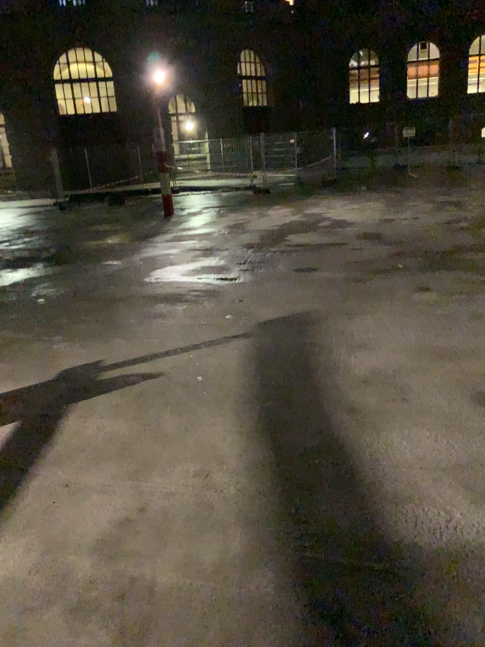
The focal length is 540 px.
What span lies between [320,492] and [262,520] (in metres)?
0.26

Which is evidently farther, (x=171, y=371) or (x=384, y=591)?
(x=171, y=371)

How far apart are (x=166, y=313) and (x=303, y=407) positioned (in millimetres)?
2044

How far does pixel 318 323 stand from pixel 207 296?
54.8 inches

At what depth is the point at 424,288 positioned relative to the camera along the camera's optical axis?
4.57 meters

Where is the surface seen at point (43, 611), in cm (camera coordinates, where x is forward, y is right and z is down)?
(160, -59, 88)

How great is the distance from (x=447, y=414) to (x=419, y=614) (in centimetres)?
111

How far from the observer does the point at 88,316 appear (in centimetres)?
449

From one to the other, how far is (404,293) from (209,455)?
2743 mm

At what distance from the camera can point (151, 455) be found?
2348 millimetres

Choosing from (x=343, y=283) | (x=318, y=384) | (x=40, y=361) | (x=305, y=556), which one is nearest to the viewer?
(x=305, y=556)

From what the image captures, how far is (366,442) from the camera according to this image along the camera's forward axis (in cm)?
228

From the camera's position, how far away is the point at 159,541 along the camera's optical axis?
1831mm

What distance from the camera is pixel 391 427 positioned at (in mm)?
2371

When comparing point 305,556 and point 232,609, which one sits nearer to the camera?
point 232,609

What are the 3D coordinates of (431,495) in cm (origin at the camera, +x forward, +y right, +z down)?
(193, 69, 64)

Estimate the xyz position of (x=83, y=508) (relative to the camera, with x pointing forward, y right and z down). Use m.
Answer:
(2.04, -0.60, 0.73)

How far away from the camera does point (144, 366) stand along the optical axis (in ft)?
10.8

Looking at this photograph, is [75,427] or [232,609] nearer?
[232,609]

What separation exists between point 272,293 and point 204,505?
9.78ft

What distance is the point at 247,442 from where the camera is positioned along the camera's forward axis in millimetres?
2377

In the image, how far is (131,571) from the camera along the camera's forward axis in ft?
5.63

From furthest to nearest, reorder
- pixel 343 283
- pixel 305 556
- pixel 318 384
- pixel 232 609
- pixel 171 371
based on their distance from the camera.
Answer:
pixel 343 283 > pixel 171 371 > pixel 318 384 > pixel 305 556 > pixel 232 609
